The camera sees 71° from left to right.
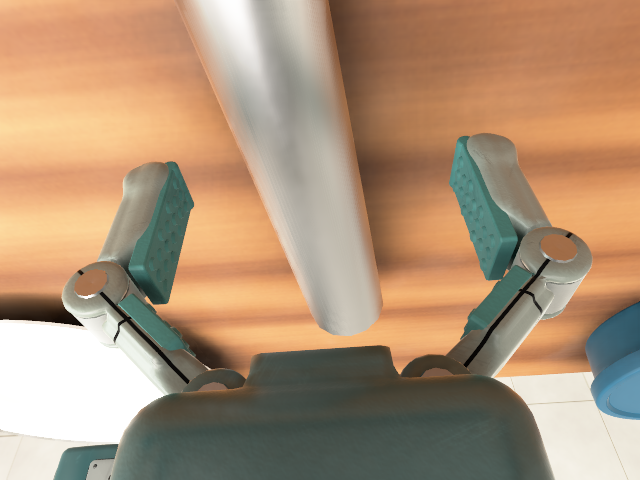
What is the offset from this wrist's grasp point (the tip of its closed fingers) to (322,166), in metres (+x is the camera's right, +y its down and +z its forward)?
(0.001, 0.000, -0.003)

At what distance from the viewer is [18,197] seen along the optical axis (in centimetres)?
16.2

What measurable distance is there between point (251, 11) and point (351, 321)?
122mm

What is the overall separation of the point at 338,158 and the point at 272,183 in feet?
0.062

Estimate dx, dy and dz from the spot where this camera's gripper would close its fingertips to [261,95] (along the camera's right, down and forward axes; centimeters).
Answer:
(-1.2, -1.3, -2.1)

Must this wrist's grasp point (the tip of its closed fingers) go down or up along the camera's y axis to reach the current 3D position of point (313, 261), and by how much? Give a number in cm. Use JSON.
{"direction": "down", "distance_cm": 2.6}

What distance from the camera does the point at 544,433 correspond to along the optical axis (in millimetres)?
1760

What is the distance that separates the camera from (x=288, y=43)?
9.0 centimetres

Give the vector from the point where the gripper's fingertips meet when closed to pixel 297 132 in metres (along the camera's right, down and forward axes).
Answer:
(-0.005, -0.007, -0.013)

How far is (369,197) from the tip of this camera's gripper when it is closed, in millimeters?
53

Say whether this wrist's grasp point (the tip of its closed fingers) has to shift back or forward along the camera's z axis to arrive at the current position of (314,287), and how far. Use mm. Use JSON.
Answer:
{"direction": "forward", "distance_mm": 40}

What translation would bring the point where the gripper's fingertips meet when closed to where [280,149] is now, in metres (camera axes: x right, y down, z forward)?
(-0.009, -0.003, -0.009)

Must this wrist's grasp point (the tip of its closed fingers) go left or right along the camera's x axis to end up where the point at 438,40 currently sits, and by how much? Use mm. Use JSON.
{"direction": "right", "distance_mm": 33}

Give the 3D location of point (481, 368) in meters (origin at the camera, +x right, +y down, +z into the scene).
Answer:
(0.028, 0.022, 0.077)

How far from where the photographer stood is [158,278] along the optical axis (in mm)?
99

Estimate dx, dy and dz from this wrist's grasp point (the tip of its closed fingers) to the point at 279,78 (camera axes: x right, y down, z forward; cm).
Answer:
(-0.8, -1.5, -2.4)

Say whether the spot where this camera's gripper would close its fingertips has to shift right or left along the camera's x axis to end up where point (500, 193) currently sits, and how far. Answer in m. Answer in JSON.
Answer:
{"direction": "right", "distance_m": 0.039}

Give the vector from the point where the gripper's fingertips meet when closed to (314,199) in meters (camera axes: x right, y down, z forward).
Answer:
(-0.001, 0.008, 0.005)

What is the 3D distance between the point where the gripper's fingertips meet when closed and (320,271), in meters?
0.043
